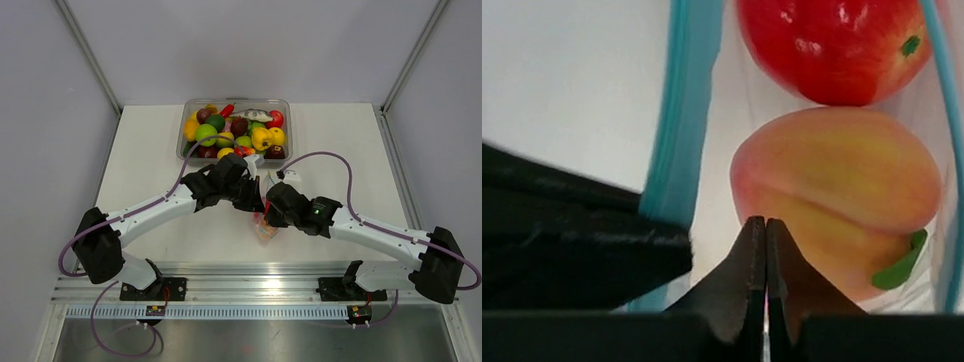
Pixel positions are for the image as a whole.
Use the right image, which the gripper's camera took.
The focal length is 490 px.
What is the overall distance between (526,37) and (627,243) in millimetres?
273

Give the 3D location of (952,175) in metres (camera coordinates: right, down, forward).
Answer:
(0.109, -0.002, 0.222)

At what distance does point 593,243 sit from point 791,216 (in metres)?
0.08

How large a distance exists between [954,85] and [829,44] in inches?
3.31

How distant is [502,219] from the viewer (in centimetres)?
7.9

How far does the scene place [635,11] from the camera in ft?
0.93

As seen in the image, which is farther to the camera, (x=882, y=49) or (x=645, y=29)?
(x=645, y=29)

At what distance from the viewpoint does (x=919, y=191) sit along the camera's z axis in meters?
0.16

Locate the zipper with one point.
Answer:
(690, 37)

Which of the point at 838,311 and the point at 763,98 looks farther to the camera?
the point at 763,98

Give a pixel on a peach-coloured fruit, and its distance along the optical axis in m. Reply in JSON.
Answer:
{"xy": [838, 192], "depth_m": 0.157}

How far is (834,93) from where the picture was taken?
176 millimetres

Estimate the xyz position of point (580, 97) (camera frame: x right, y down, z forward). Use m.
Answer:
(-0.089, -0.053, 0.317)

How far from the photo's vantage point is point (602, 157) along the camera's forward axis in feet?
1.05

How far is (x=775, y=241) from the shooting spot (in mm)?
120

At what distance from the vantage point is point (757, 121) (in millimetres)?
264

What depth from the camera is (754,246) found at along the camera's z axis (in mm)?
117
